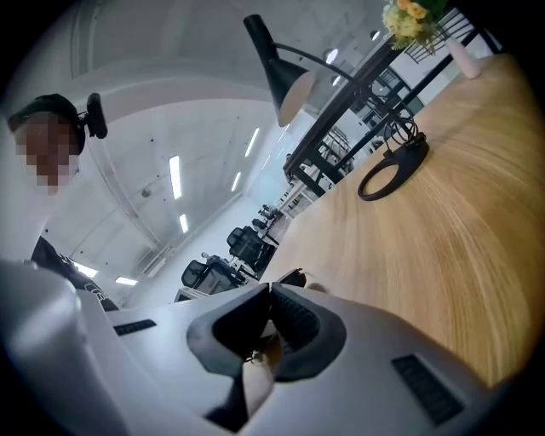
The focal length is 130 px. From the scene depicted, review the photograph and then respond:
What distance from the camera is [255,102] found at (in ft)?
11.56

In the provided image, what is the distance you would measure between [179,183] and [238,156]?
3506mm

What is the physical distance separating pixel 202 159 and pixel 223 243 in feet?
10.41

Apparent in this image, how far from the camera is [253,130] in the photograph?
15.568 feet

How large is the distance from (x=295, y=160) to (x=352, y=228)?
1.952ft

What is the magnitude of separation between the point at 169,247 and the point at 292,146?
6.26 metres

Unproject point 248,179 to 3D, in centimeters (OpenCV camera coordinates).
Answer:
(-116.7, -195.8, 614.7)

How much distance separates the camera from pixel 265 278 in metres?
0.50

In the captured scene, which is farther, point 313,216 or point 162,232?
point 162,232

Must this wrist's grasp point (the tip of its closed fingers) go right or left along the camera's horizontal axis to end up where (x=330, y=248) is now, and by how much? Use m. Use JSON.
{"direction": "right", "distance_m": 0.146}

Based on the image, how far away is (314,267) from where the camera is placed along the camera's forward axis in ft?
0.94

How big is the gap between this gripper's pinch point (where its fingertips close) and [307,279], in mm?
211

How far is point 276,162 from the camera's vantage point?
5.35 m

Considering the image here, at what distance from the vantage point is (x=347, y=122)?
4707 millimetres

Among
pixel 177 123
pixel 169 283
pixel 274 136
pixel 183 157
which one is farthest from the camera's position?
pixel 274 136

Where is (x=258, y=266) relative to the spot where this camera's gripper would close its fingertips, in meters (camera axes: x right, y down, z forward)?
(-0.183, 0.627, 1.648)

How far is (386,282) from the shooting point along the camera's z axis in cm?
12.3

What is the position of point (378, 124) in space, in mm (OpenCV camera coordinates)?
(503, -445, 422)

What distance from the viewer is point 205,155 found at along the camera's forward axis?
3.69m

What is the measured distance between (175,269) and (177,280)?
0.41 meters

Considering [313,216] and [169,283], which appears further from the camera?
[169,283]

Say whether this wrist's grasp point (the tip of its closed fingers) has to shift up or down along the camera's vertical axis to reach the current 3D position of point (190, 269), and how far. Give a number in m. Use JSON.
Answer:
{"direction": "down", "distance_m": 0.475}

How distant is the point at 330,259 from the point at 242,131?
5510 mm

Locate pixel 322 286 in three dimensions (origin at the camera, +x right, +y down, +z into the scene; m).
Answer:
(0.097, 0.130, 0.222)

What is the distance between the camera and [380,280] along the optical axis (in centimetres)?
13.2

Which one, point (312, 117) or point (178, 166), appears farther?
point (312, 117)

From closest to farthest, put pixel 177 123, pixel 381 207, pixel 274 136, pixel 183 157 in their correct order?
pixel 381 207, pixel 177 123, pixel 183 157, pixel 274 136
